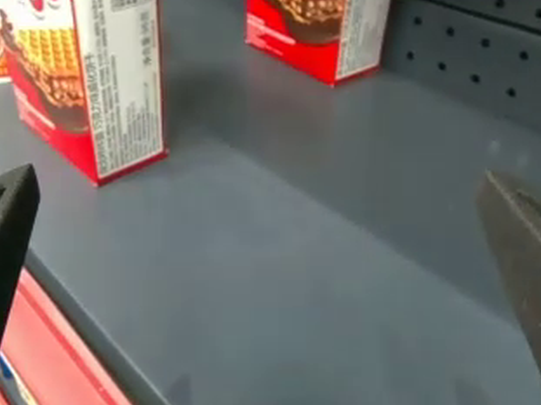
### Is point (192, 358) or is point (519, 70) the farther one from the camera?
Point (519, 70).

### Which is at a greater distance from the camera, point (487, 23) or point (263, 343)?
Point (487, 23).

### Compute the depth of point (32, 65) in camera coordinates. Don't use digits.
Twenty-seven centimetres.

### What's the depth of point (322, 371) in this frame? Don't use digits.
Twenty-one centimetres.

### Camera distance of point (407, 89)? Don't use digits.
Thirty-eight centimetres.

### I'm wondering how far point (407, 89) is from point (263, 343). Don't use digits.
Twenty-three centimetres.

